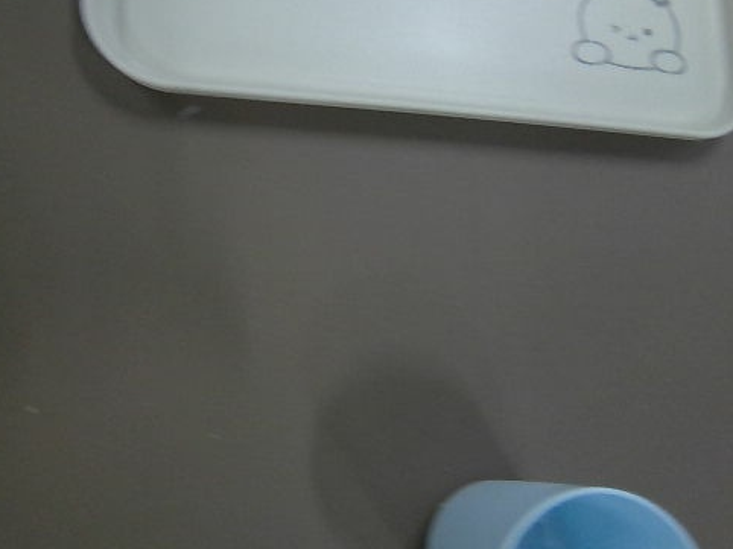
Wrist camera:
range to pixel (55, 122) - 28.0 cm
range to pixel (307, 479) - 28.2 cm
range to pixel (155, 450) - 27.2 cm
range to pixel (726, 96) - 33.8 cm
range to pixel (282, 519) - 27.8 cm
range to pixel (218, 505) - 27.4 cm
